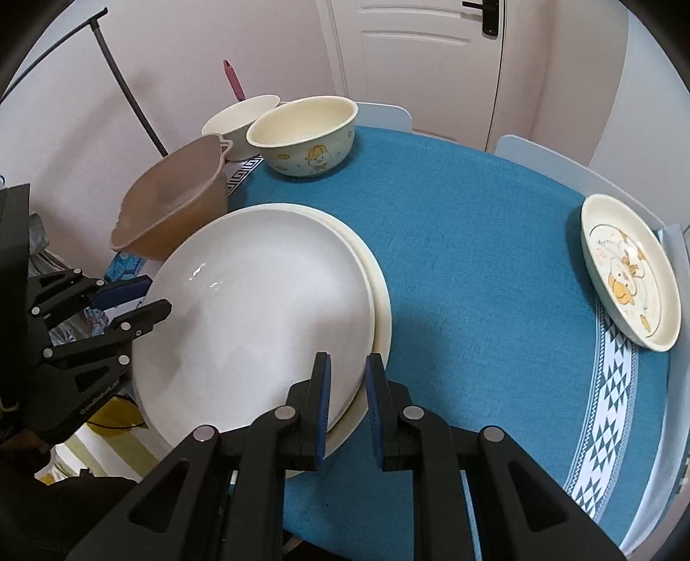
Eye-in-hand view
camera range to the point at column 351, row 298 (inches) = 5.4
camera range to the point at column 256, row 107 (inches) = 12.2
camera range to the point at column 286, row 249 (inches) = 6.6
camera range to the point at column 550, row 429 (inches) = 4.4
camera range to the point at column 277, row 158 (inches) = 8.6
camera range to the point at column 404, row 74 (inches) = 34.7
